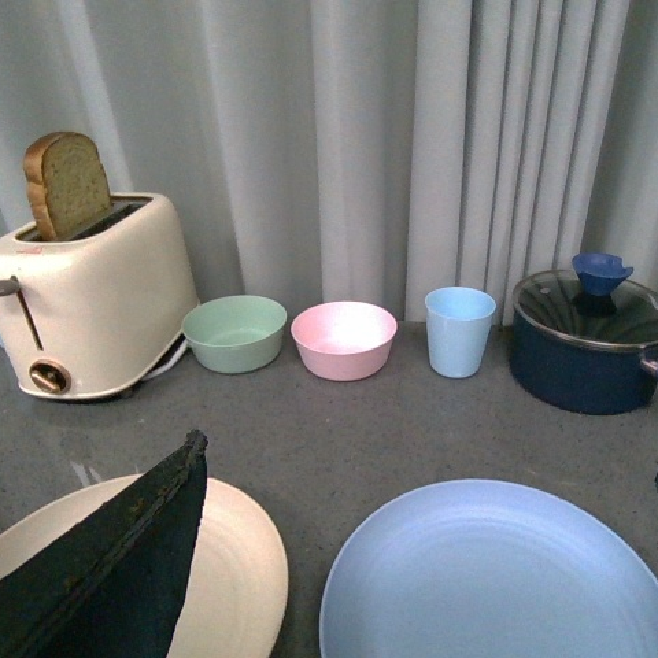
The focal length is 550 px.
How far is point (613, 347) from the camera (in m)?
0.504
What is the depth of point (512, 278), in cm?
67.9
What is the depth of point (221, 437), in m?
0.516
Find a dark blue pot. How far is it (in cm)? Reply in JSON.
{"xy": [596, 342], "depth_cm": 50.9}
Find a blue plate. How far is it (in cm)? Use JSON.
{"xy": [499, 577], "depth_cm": 38.4}
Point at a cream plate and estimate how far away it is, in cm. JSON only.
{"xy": [239, 562], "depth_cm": 38.2}
